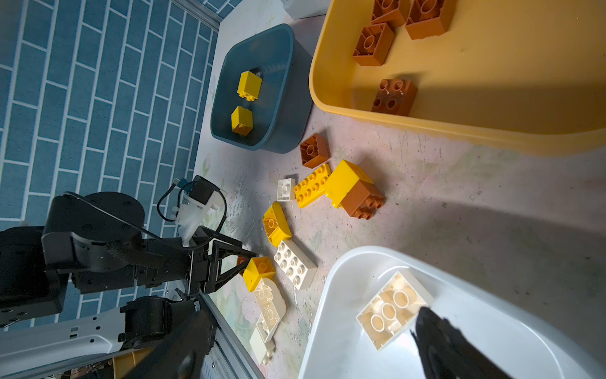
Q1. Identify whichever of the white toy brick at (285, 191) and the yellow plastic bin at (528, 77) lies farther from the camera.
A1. I'd go with the white toy brick.

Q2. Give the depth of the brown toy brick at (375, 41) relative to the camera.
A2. 9.1 in or so.

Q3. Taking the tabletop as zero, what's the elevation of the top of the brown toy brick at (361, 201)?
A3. It reaches 1.3 in.

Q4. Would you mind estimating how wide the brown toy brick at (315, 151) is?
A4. It measures about 1.6 in.

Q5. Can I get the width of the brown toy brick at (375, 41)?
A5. I'd estimate 1.5 in.

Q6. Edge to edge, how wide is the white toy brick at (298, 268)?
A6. 1.4 in, roughly.

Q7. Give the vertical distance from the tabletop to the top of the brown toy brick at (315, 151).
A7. Its top is 0.9 in up.

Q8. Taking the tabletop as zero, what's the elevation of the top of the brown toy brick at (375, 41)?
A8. Its top is 1.1 in up.

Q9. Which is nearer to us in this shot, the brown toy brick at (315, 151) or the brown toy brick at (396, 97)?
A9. The brown toy brick at (396, 97) sits closer.

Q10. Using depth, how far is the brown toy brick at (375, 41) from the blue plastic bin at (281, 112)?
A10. Looks like 5.1 in.

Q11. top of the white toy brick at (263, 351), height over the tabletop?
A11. Its top is 0.6 in up.

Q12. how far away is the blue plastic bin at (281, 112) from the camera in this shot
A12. 11.0 in, roughly.

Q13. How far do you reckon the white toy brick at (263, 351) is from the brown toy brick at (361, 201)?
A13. Approximately 10.4 in.

